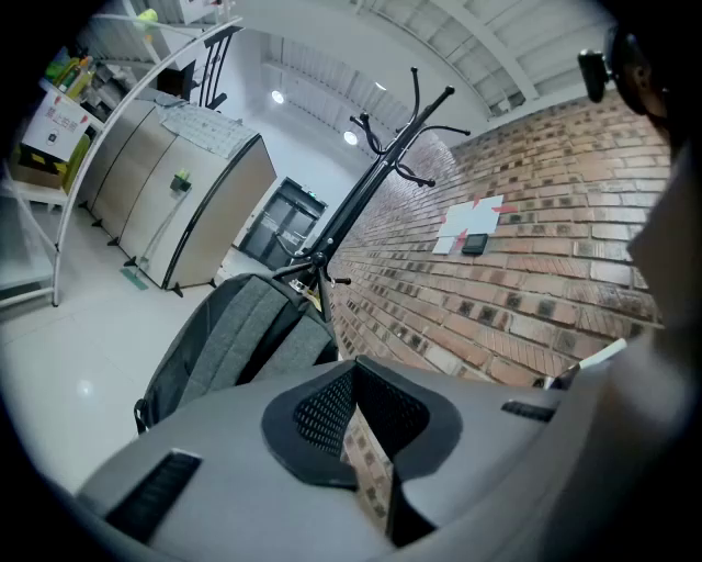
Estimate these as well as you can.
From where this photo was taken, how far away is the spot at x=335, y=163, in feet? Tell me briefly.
Approximately 16.4 ft.
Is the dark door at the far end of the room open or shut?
Shut
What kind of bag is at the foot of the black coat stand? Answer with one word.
Backpack
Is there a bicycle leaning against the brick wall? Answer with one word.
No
